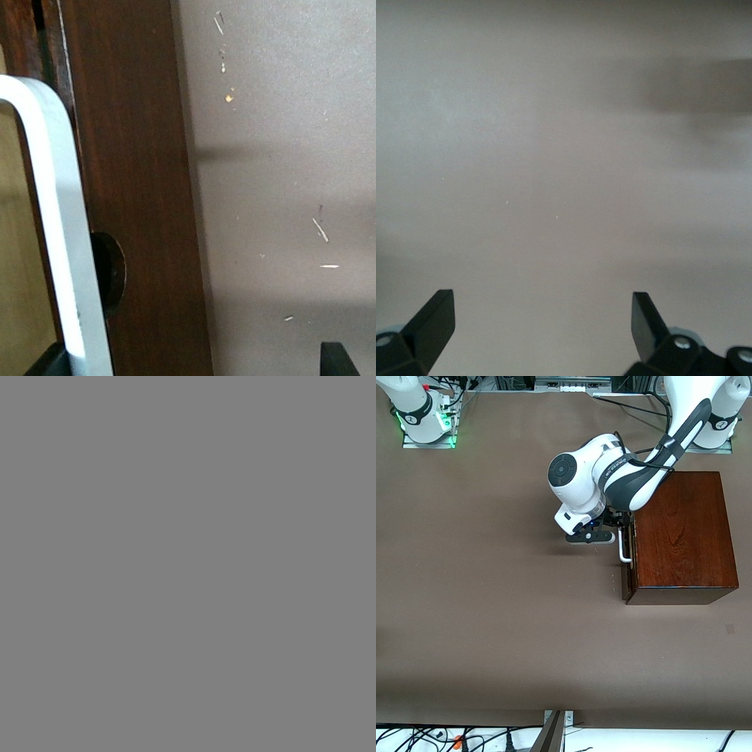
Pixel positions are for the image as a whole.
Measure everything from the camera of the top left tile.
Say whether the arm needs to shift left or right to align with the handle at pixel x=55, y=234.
Left.
